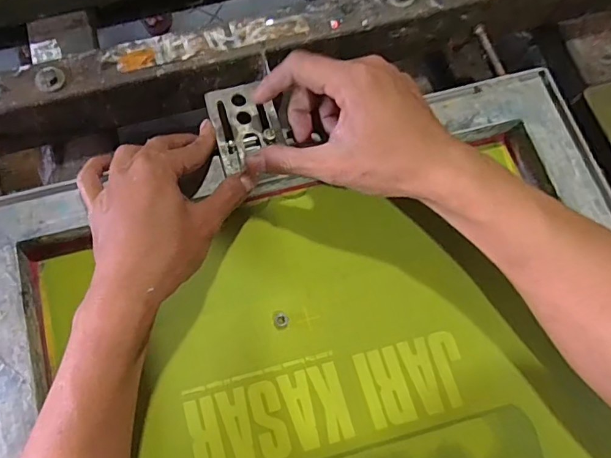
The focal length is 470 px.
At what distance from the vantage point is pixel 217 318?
13.43 inches

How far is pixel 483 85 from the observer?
16.00 inches

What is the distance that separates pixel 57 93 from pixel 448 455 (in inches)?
15.26

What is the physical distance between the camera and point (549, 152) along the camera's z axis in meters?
0.391

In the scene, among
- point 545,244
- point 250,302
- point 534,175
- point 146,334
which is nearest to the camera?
point 146,334

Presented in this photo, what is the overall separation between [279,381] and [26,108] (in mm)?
285

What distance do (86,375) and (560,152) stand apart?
0.373 meters

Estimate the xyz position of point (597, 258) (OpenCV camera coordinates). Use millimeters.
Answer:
(168, 18, 301)

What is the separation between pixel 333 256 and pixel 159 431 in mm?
182

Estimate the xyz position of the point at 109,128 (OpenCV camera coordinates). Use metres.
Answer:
(-0.174, -0.088, 0.395)

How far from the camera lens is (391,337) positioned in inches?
13.93

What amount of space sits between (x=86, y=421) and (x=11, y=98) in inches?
9.96

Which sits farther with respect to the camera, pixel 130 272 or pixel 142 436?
pixel 142 436

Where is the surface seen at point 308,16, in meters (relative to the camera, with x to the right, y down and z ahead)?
(-0.001, -0.170, 0.387)

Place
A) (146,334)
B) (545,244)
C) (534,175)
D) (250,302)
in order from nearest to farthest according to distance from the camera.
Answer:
1. (146,334)
2. (545,244)
3. (250,302)
4. (534,175)

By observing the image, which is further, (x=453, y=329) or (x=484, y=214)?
(x=453, y=329)

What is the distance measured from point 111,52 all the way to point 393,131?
0.229m

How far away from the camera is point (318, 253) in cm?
36.9

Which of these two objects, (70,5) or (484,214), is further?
(70,5)

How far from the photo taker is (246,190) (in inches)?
13.33

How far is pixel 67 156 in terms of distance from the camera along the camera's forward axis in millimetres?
390

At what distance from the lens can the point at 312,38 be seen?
1.269 ft

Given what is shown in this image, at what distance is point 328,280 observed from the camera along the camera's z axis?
361mm
